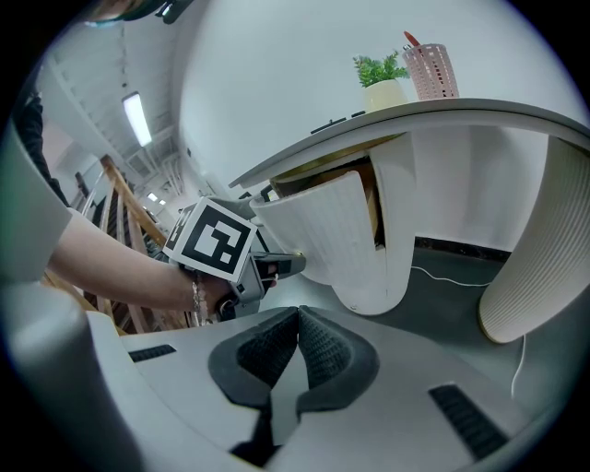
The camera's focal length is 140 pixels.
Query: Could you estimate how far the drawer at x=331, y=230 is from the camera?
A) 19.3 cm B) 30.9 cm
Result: A
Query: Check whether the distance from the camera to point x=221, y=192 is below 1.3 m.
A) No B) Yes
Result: A
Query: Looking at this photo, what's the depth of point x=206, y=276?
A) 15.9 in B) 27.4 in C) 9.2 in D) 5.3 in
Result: D
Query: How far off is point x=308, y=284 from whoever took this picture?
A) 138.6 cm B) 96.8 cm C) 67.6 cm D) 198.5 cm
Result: B
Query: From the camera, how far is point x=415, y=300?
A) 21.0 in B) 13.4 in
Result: A
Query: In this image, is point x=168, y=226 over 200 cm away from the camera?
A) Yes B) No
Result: A
